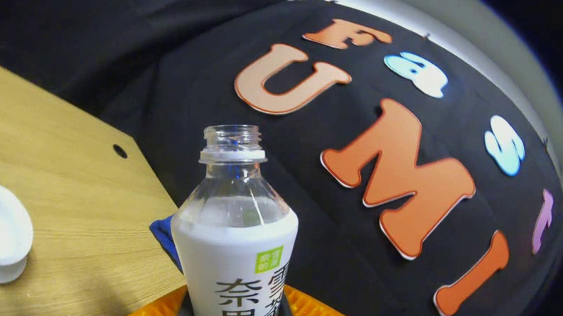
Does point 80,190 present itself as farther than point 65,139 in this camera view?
No

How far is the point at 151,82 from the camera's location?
2.220 ft

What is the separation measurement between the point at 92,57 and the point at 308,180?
0.844 metres

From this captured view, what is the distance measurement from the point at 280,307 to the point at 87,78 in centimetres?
92.1

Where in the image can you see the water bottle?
[234,262]

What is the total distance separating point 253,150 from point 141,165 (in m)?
0.595

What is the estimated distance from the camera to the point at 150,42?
2.082 feet

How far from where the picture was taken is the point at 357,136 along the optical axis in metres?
0.498

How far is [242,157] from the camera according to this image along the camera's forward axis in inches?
3.49

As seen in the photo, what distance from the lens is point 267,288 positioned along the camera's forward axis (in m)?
0.080

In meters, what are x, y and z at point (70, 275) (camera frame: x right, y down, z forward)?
(-0.211, 0.131, 0.123)

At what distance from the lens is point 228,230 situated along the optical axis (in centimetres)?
7.3

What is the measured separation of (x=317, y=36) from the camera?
717 mm

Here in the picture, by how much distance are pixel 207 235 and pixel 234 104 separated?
0.554 metres

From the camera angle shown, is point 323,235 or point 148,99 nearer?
point 323,235

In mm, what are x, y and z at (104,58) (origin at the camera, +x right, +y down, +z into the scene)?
(-585, -445, 552)

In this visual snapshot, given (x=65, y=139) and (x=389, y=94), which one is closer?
(x=65, y=139)

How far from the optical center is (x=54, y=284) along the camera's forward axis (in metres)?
0.094
